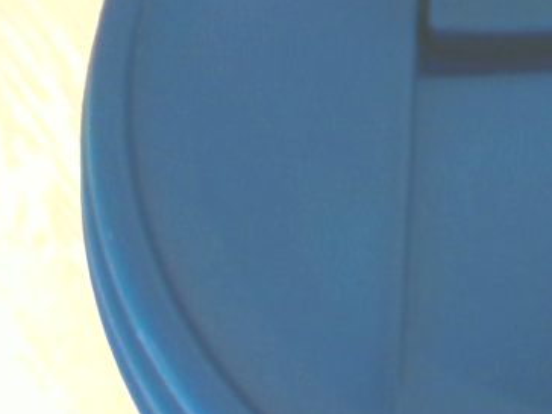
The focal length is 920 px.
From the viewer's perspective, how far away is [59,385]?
521 millimetres

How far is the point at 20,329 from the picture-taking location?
19.07 inches

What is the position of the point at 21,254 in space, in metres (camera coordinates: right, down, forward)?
(-0.120, 0.023, 0.448)

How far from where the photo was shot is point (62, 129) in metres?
0.401

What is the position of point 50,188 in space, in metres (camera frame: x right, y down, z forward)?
(-0.100, -0.008, 0.422)

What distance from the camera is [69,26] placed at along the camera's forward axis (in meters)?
0.368

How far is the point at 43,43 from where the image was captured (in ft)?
1.219

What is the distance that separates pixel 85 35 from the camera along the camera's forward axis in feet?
1.219

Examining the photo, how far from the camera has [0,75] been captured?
379mm

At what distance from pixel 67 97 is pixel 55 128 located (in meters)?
0.017

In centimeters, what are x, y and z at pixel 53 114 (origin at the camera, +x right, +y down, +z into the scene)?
(-9.2, -3.8, 39.5)

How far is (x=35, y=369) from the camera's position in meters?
0.508

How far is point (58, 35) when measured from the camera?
370 mm
